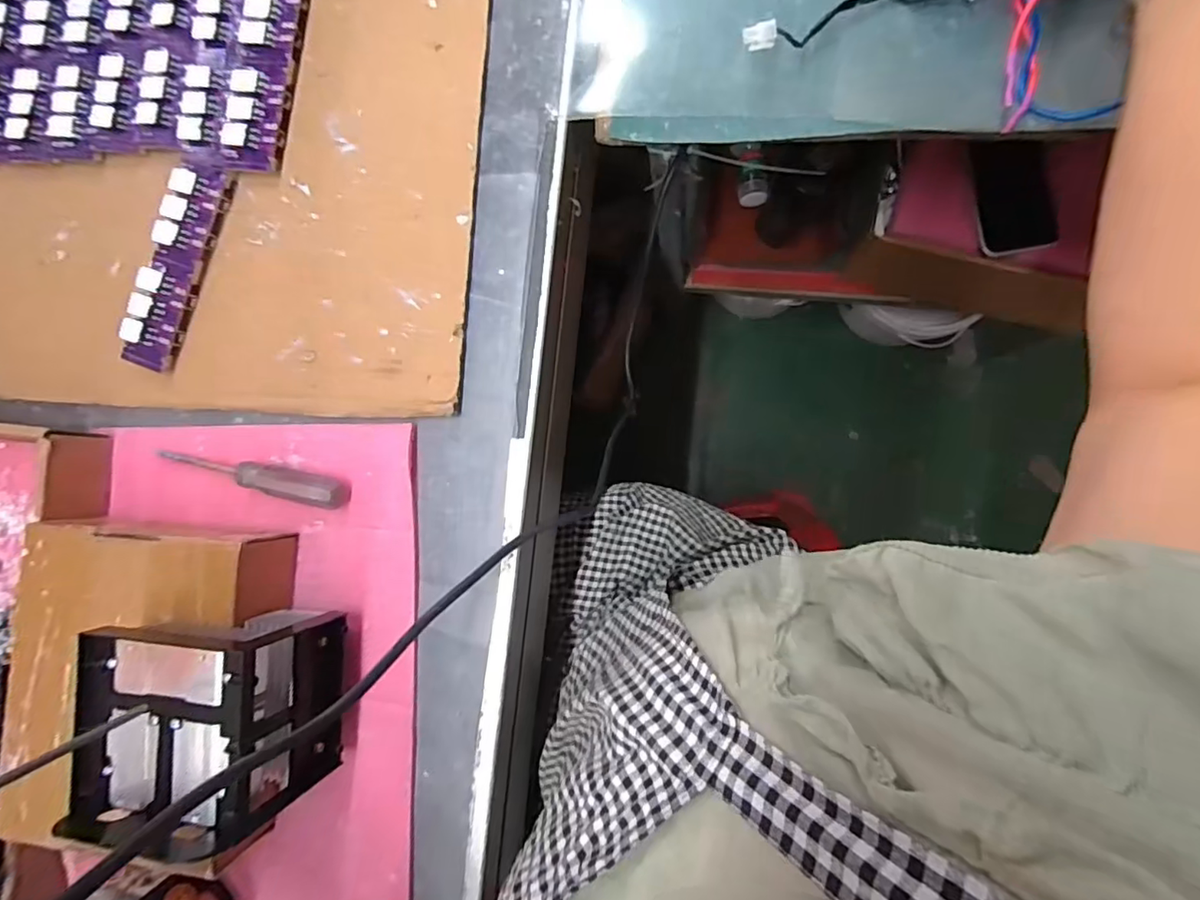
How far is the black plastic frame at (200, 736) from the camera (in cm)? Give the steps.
Edge pixels: (74, 751), (342, 751)
True size ≈ 17.2 cm
Size in pixels = 342 - 74 = 268 px
Focal length ≈ 550 px
Distance from the camera = focal length * true size / size in pixels = 550 * 17.2 / 268 = 35.3 cm
